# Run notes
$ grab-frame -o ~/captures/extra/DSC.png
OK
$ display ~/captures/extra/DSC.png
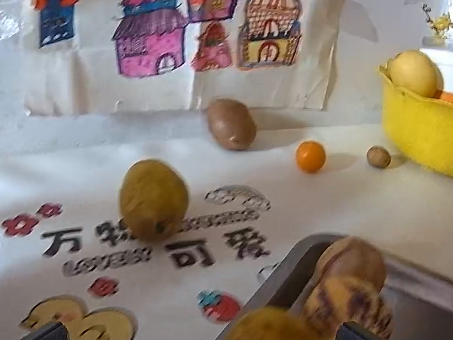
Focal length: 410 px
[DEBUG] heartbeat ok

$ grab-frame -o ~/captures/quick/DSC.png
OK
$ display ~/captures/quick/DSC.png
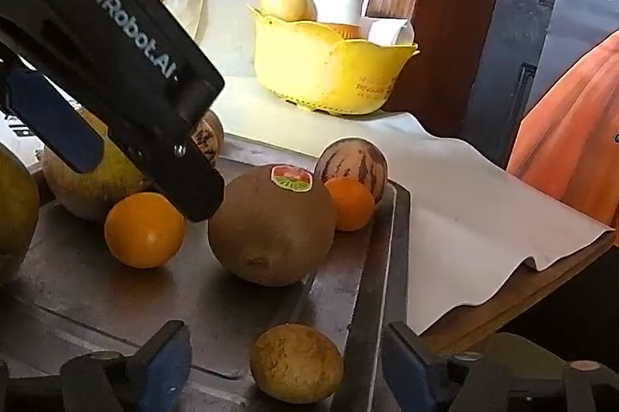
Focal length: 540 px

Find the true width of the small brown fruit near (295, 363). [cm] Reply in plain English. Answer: About 3.0 cm across.
